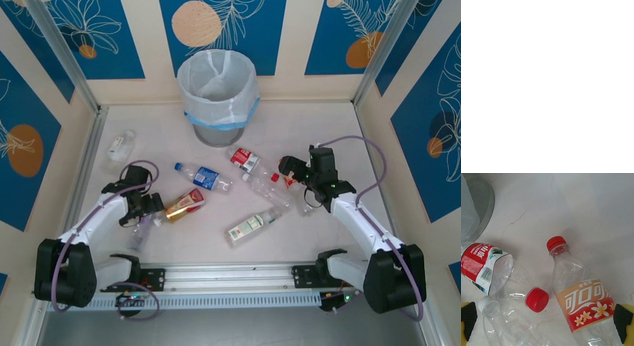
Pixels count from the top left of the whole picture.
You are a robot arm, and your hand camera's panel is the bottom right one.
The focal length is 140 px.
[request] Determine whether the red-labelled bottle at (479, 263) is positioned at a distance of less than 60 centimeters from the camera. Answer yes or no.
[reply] yes
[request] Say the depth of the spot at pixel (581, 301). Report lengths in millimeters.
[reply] 152 millimeters
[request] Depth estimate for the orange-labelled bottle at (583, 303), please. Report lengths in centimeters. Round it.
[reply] 15 centimeters
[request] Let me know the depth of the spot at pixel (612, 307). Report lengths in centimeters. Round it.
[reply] 15 centimeters
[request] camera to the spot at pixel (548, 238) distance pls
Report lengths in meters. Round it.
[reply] 0.26 meters
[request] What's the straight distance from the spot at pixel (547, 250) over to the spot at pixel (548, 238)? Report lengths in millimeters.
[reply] 24 millimeters
